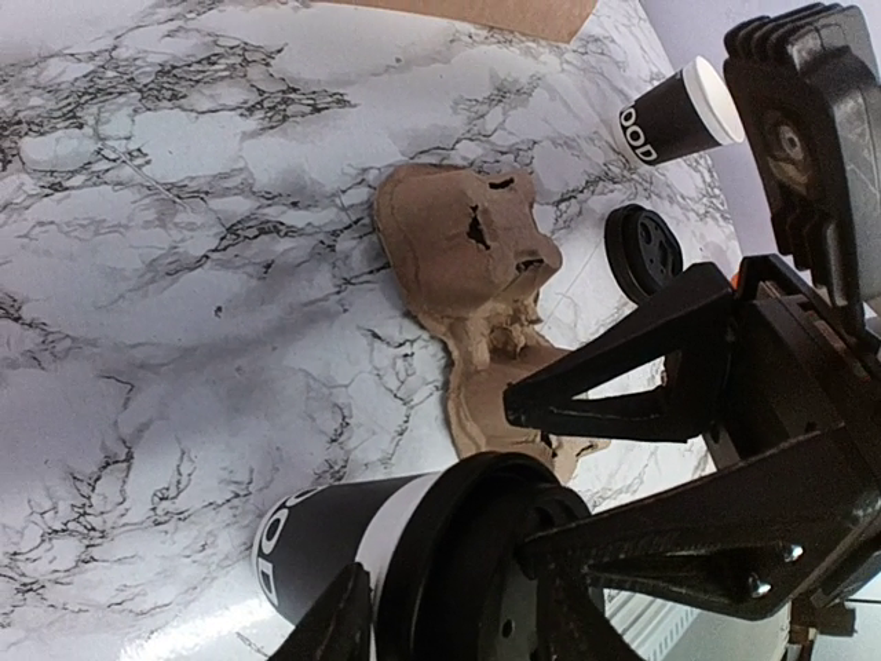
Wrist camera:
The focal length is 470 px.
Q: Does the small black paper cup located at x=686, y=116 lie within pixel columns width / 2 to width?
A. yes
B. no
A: A
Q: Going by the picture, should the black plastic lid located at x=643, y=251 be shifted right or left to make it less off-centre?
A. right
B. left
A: B
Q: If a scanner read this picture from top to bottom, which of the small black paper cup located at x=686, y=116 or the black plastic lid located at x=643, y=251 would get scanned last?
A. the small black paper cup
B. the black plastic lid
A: B
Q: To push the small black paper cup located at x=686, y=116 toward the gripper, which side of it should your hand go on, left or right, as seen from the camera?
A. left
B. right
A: B
